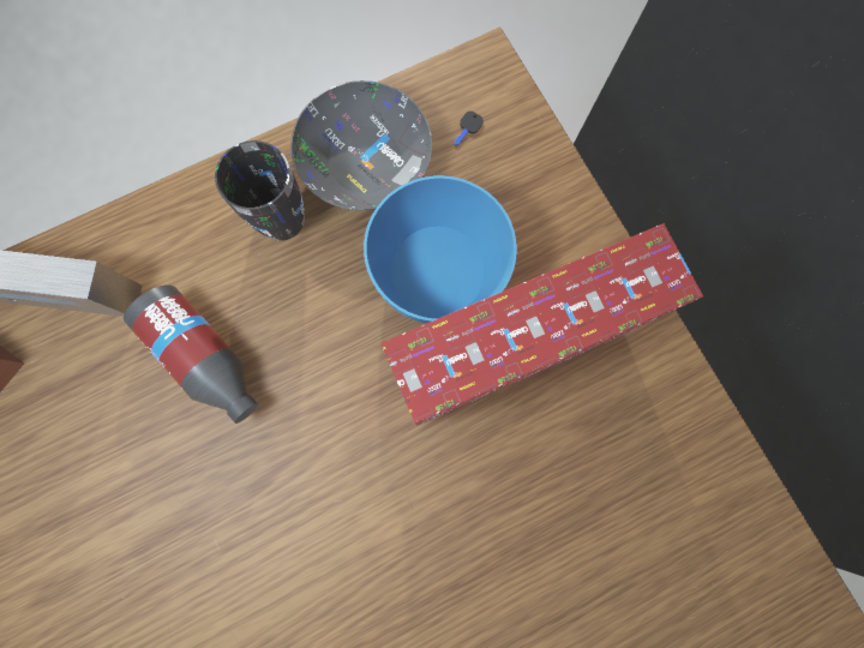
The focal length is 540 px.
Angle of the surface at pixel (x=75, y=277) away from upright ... 90°
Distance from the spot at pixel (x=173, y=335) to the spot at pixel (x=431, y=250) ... 29.2 cm
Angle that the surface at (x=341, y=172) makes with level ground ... 0°
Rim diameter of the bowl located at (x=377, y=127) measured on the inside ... 15.6 cm
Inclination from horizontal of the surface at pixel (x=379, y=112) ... 41°
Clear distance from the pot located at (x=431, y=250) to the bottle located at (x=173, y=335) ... 16.5 cm
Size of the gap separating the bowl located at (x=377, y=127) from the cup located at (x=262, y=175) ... 0.8 cm
